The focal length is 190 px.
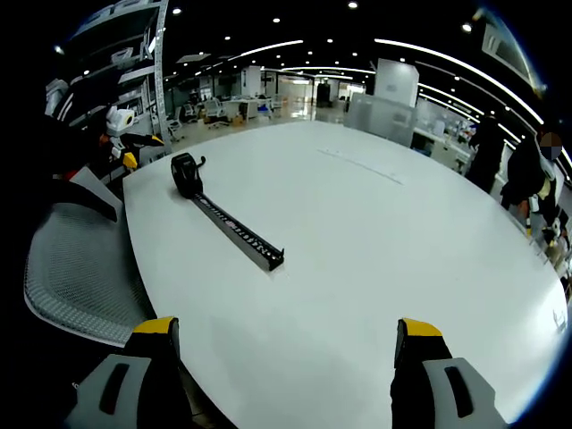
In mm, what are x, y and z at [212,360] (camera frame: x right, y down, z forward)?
(-76, 133, 143)

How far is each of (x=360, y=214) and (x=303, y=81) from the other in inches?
261.72

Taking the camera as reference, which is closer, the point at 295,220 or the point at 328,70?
the point at 295,220

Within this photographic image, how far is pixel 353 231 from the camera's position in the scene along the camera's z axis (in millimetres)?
289

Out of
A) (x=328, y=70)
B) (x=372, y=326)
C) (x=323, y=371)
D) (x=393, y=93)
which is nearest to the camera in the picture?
(x=323, y=371)

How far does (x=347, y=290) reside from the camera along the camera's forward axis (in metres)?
0.210

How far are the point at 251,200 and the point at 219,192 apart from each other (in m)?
0.081

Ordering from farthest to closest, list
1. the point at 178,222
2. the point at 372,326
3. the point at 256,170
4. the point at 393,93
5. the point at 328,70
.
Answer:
1. the point at 328,70
2. the point at 393,93
3. the point at 256,170
4. the point at 178,222
5. the point at 372,326

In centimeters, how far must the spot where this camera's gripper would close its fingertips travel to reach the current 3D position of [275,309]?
7.3

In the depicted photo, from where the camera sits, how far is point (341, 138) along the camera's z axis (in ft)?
2.312

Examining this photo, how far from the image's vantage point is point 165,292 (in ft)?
0.650

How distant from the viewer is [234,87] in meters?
4.866

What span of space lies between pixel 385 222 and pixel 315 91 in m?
6.246

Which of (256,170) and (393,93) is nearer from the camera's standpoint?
(256,170)

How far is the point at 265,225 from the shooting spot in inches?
11.59

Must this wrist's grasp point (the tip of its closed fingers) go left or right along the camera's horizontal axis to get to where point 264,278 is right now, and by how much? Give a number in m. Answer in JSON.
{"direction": "left", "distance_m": 0.032}

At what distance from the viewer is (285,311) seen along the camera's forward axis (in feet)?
0.624

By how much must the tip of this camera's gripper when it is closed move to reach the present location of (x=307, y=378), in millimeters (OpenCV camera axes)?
(14, 82, 11)

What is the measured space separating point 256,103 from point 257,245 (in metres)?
4.955

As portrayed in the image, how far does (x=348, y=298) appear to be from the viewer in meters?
0.202

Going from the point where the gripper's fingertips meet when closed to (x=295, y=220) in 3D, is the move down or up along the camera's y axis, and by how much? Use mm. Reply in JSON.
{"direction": "up", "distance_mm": 72}

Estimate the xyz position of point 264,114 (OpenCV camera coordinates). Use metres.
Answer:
(-0.616, -2.969, 4.364)

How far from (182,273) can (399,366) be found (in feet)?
0.836

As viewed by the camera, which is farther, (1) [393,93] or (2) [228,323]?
(1) [393,93]

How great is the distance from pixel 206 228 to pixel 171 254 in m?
0.073

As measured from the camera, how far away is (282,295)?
20.6 centimetres

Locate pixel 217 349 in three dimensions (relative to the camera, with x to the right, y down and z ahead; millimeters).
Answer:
(-71, 124, 153)
